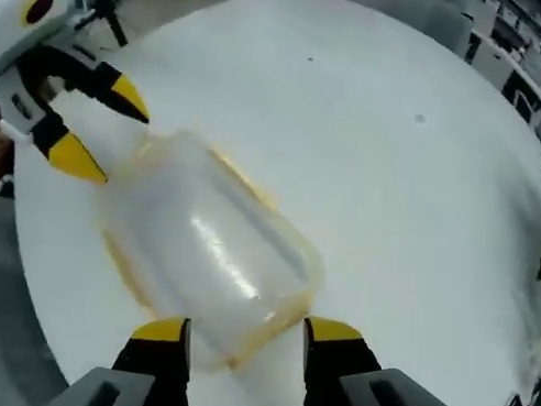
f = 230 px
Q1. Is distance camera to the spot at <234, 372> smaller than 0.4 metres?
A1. Yep.

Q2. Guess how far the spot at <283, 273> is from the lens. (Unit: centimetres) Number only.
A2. 20.5

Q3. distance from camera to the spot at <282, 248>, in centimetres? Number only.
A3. 21.5

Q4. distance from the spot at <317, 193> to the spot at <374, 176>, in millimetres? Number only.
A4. 75

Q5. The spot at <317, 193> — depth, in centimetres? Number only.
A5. 24.0

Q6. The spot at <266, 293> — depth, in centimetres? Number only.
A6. 19.7

